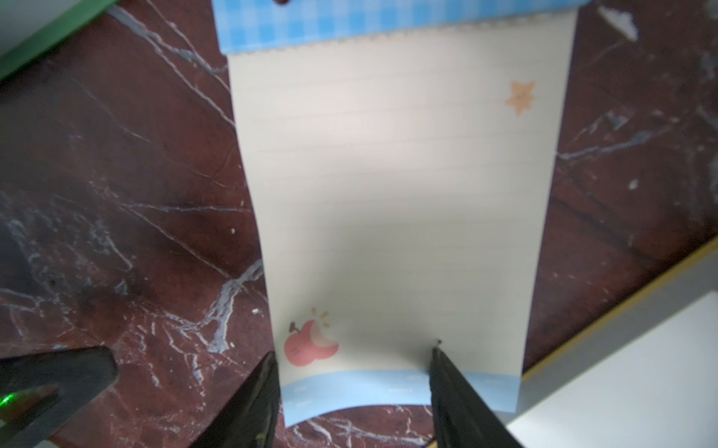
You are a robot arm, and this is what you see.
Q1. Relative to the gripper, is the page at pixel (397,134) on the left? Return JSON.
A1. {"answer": false}

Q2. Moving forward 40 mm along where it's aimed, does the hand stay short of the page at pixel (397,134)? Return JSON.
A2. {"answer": false}

